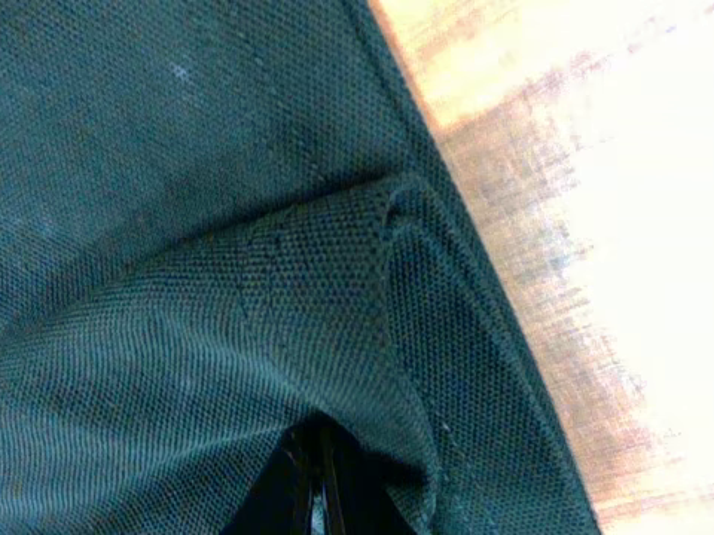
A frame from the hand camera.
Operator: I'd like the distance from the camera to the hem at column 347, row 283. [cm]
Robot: Estimated at 7.8 cm.
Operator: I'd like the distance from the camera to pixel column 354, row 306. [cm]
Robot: Estimated at 7.8 cm.
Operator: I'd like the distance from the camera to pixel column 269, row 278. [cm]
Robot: Estimated at 8.0 cm.
